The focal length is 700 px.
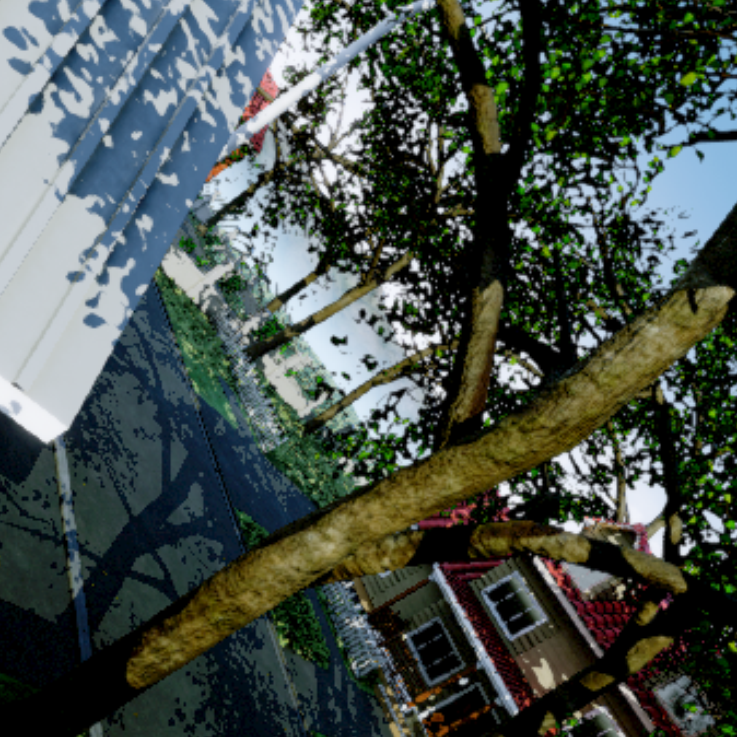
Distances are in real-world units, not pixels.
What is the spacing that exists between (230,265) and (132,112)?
27.1 metres

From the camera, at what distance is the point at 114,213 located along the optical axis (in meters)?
5.13

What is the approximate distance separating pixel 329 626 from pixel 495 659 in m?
4.96

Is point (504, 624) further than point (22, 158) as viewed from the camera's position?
Yes

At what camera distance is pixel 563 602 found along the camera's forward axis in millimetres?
21326

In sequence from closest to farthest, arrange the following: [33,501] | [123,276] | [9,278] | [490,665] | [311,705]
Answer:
[9,278]
[123,276]
[33,501]
[311,705]
[490,665]

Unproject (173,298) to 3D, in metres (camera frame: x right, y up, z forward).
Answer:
(-8.06, 2.73, 29.08)

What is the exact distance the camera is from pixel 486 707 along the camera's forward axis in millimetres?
18862

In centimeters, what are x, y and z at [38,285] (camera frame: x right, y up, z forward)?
(-217, 53, 457)

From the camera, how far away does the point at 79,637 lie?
888 centimetres

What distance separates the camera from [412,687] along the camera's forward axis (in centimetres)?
2185

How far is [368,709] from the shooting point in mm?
18343

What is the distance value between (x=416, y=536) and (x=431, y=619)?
18.5 meters

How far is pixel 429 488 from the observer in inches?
220

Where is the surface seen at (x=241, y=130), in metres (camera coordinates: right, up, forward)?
(-2.22, 3.97, 12.71)

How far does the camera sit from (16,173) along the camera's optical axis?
177 inches

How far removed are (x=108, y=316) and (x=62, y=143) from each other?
1.14m

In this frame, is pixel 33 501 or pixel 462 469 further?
pixel 33 501

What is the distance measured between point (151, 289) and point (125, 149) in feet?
73.5

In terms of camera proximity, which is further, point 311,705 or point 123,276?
point 311,705

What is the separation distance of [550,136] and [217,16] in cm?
427

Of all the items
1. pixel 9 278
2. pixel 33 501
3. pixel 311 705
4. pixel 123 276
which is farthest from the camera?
pixel 311 705

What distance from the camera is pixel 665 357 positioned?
5.67 meters
